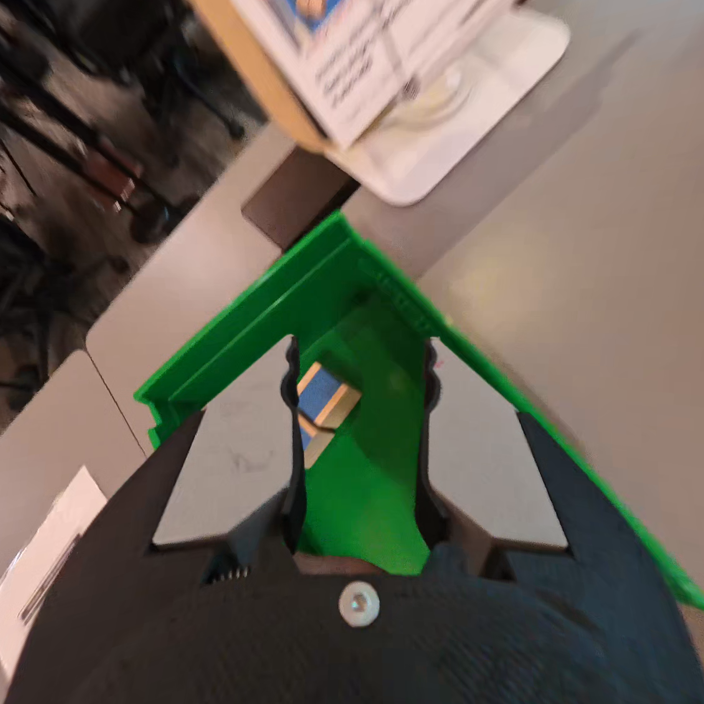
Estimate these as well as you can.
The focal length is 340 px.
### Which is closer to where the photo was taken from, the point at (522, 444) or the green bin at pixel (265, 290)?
Between the point at (522, 444) and the green bin at pixel (265, 290), the one closer to the camera is the point at (522, 444).

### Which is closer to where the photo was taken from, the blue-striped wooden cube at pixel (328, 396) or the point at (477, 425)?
Between the blue-striped wooden cube at pixel (328, 396) and the point at (477, 425), the one closer to the camera is the point at (477, 425).

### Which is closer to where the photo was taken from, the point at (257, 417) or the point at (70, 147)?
Between the point at (257, 417) and the point at (70, 147), the one closer to the camera is the point at (257, 417).

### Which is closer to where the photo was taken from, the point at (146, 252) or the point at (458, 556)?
Between the point at (146, 252) and the point at (458, 556), the one closer to the camera is the point at (458, 556).

